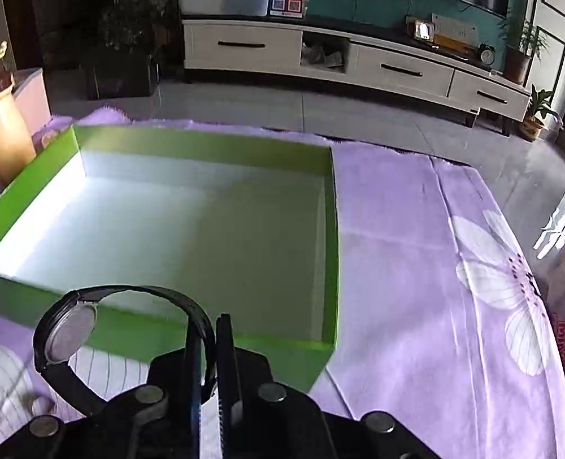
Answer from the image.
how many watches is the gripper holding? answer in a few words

just one watch

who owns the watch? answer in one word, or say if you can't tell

unknown

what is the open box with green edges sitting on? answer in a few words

a purple floral tablecloth

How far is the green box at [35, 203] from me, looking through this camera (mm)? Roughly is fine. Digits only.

274

